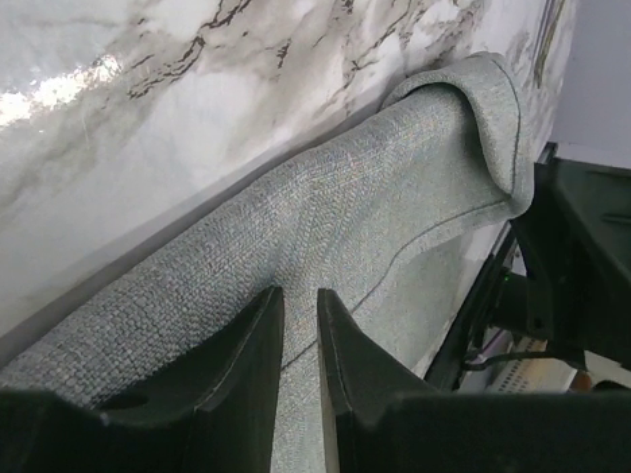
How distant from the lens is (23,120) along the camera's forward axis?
0.077m

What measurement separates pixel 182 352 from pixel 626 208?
23.3 centimetres

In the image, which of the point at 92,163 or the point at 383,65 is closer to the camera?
the point at 92,163

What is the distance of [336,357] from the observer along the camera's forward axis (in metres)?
0.091

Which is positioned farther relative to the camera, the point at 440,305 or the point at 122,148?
the point at 440,305

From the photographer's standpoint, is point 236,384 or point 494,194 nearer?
point 236,384

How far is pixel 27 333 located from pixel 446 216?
18.8 centimetres

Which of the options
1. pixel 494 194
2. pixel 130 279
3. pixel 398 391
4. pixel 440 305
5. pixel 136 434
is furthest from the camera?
pixel 440 305

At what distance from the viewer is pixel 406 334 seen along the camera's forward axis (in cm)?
27.8

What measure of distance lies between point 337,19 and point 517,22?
0.252m

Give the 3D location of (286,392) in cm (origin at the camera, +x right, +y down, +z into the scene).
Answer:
(-0.9, 4.9, 16.6)

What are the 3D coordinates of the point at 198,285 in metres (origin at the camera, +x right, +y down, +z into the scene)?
(-0.024, 0.010, 0.110)

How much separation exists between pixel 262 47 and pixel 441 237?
0.147m

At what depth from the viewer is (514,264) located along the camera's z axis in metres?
0.630

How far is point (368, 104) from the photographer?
18.1cm

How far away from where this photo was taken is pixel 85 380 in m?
0.087

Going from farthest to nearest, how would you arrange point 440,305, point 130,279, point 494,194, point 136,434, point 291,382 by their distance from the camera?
point 440,305 > point 494,194 > point 291,382 > point 130,279 > point 136,434

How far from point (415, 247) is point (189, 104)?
147 millimetres

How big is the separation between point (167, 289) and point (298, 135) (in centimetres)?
6.2

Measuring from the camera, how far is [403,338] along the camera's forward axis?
27.4 cm

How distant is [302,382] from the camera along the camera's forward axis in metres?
0.173

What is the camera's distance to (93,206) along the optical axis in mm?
92

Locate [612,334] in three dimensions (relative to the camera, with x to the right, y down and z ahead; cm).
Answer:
(15.5, 5.1, 27.4)
